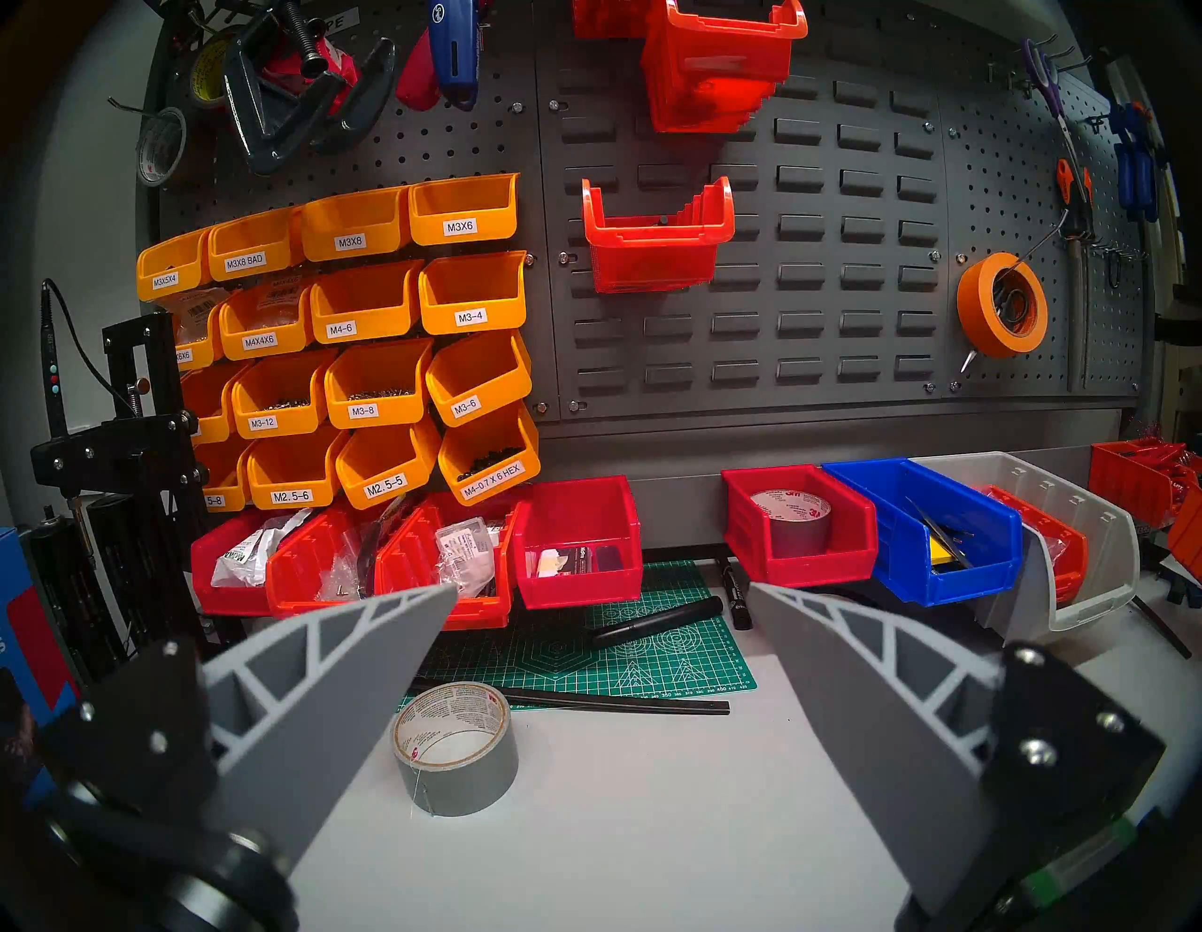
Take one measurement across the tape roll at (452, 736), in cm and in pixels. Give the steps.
True size ≈ 9.7 cm
Edges: (444, 684), (465, 814)
Size in pixels = √((465 − 444)² + (814 − 684)²) = 132 px
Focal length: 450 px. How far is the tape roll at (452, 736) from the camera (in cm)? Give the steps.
Distance = focal length × true size ÷ size in pixels = 450 × 9.7 ÷ 132 = 33.1 cm
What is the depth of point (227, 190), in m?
0.41
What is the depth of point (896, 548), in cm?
37.2
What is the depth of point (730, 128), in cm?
39.6
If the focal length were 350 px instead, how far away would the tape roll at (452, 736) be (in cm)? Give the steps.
Distance = focal length × true size ÷ size in pixels = 350 × 9.7 ÷ 132 = 25.7 cm
